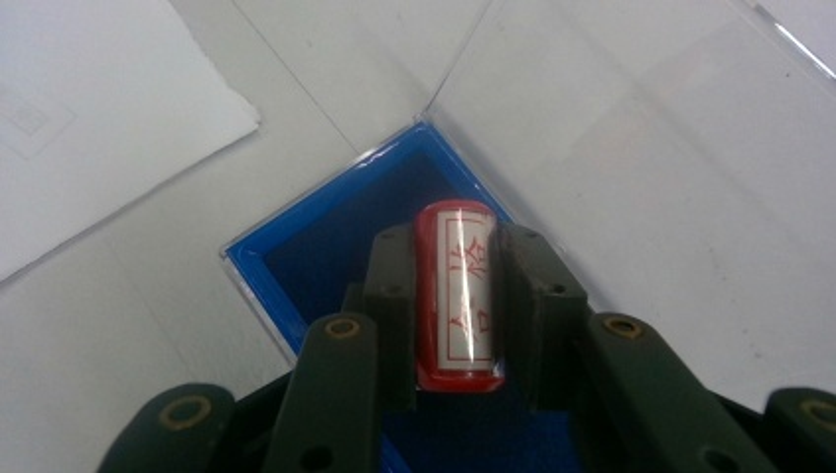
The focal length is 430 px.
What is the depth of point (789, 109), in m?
0.189
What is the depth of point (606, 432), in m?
0.063
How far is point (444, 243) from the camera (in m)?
0.093
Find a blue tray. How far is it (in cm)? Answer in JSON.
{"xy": [300, 257], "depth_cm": 13.8}
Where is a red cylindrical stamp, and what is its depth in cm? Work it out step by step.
Location: (456, 221)
Endpoints: (455, 201), (461, 390)
Size in pixels = √((461 − 455)² + (390 − 201)²) = 189 px
True size ≈ 4.0 cm
Distance from the camera = focal length × true size ÷ size in pixels = 430 × 4.0 ÷ 189 = 9.1 cm
